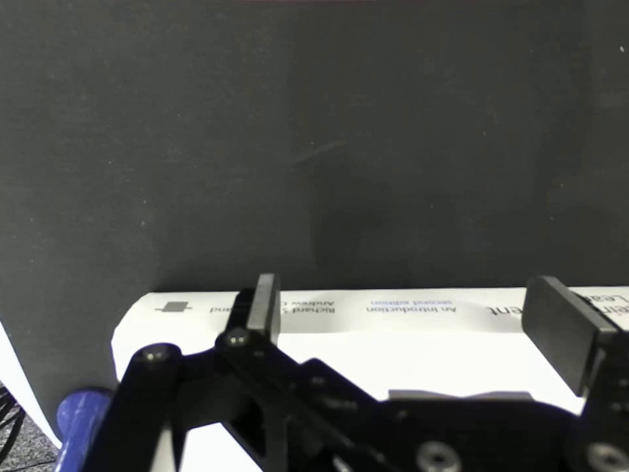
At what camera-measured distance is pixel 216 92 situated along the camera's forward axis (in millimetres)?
173

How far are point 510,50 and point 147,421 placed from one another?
0.572 feet

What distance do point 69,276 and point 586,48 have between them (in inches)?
8.98

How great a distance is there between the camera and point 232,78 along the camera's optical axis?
17.2cm

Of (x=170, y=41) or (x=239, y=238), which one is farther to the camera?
(x=239, y=238)

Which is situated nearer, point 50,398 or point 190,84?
point 190,84

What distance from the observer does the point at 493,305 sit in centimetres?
18.3

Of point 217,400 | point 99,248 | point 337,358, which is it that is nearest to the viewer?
point 217,400

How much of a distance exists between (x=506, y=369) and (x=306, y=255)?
0.089 m

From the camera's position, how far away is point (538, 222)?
0.191 meters

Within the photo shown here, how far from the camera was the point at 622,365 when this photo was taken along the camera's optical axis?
0.318 feet

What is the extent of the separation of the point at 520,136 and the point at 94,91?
169mm

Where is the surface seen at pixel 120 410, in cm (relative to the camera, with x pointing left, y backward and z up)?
(3.8, -8.7, -3.4)

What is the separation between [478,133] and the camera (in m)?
0.180

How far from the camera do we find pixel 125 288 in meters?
0.193

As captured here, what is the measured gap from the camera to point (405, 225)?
0.622 feet

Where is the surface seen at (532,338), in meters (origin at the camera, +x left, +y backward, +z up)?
(-0.075, -0.155, -0.035)

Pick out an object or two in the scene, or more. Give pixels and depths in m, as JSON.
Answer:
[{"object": "black mat", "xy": [319, 132], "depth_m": 0.178}, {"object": "blue clamp", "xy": [80, 426], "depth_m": 0.194}]
